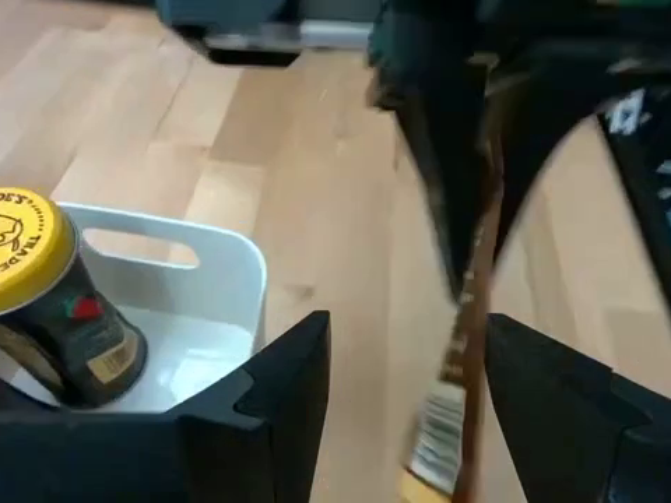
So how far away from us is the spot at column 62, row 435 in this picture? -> 3.6 centimetres
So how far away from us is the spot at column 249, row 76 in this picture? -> 41.1 centimetres
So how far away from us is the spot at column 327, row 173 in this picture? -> 34.4 centimetres
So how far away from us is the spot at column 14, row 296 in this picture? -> 15.3 centimetres
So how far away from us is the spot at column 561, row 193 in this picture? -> 34.9 centimetres
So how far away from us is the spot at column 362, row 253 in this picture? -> 30.2 centimetres
